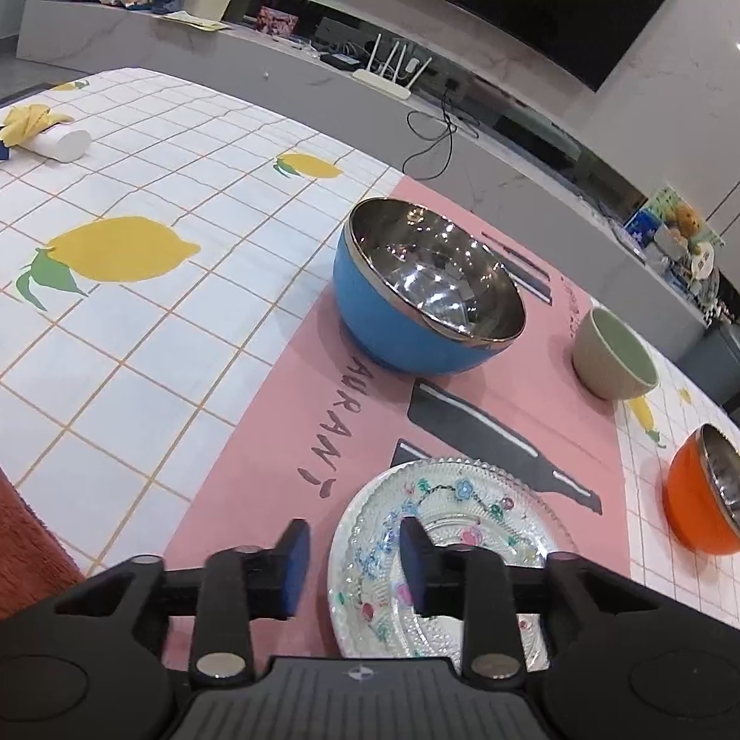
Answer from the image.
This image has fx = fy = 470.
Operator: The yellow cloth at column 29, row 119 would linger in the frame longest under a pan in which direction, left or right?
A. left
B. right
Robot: A
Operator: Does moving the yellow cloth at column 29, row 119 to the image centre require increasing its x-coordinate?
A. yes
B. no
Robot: A
